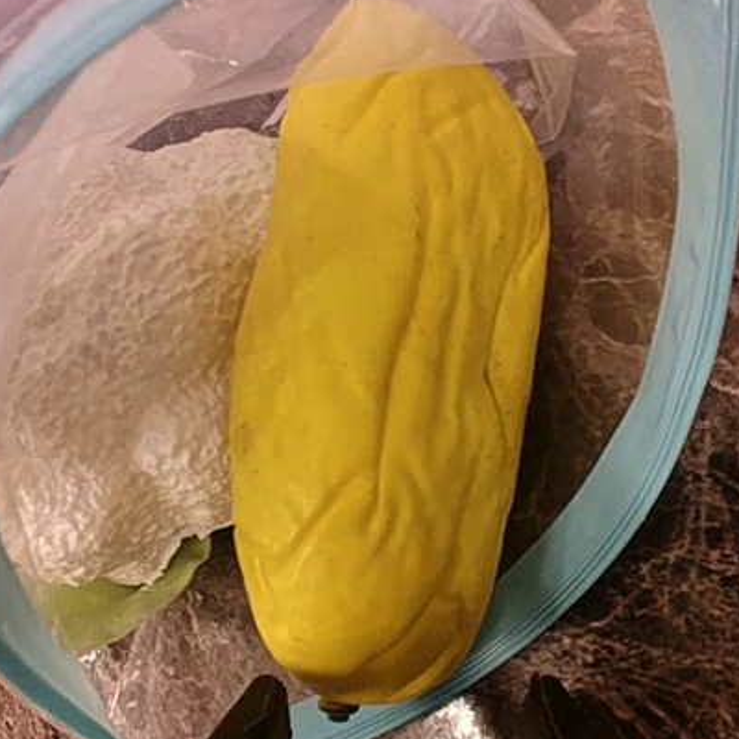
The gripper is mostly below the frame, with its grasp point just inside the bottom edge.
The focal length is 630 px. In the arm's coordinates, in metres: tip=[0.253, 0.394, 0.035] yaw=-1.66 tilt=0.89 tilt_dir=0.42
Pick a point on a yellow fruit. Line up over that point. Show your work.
Yellow fruit: at (387, 339)
Spot straight below the gripper: (405, 706)
Error right in the image ≈ 0.009 m (measured parallel to the ground, though from here the point appears left of the landing spot)
Error up in the image ≈ 0.055 m
Image right, in the arm's axes = (cos(yaw), sin(yaw)) = (cos(-1.66), sin(-1.66)) = (-0.089, -0.996)
Image up, in the arm's axes = (-sin(yaw), cos(yaw)) = (0.996, -0.089)
Move = error right × image right + error up × image up = 0.009 × (-0.089, -0.996) + 0.055 × (0.996, -0.089) = (0.054, -0.014) m
Goal = tip + move = (0.253, 0.394) + (0.054, -0.014) = (0.307, 0.380) m
Distance to move = √(0.054² + (-0.014)²) = 0.056 m
Lined up before moving (within 0.02 m)? 0.056 ≥ 0.02, so no
